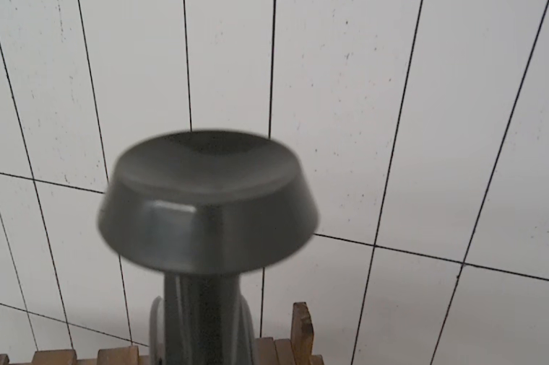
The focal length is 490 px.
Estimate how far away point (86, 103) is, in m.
0.37
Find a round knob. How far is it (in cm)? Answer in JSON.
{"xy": [206, 203], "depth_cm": 7.2}
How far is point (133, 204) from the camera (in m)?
0.08
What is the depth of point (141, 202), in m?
0.07
